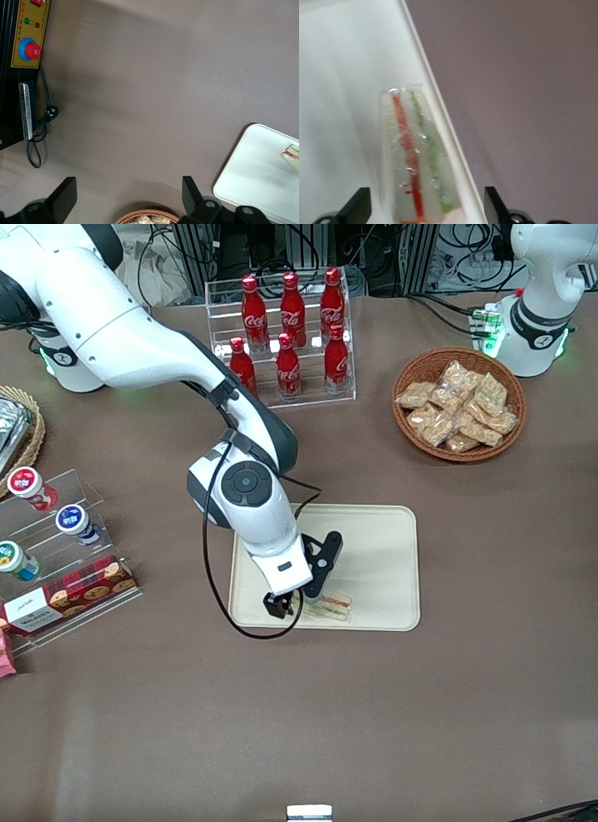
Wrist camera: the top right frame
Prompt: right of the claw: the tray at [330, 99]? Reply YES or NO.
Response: NO.

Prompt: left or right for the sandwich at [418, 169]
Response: Left.

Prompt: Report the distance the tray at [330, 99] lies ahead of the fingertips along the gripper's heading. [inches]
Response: 3.3 inches.

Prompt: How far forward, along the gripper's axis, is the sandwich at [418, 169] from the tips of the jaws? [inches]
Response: 1.4 inches.

